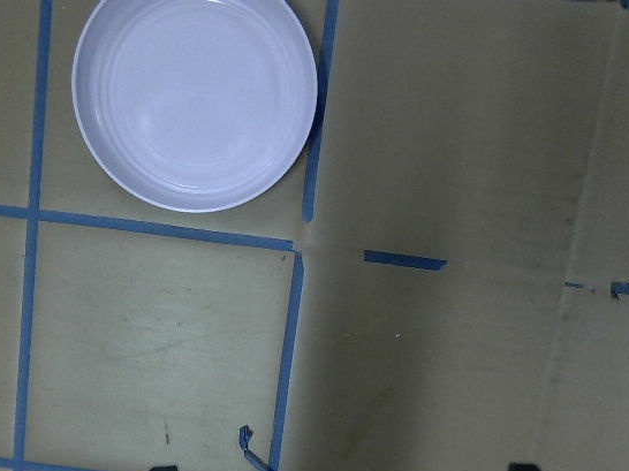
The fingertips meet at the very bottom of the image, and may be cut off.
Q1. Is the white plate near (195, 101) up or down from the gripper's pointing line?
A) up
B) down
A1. A)

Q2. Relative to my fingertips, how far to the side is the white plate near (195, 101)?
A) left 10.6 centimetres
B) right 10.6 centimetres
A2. A)

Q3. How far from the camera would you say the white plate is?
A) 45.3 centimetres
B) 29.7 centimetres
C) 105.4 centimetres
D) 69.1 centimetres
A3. A)

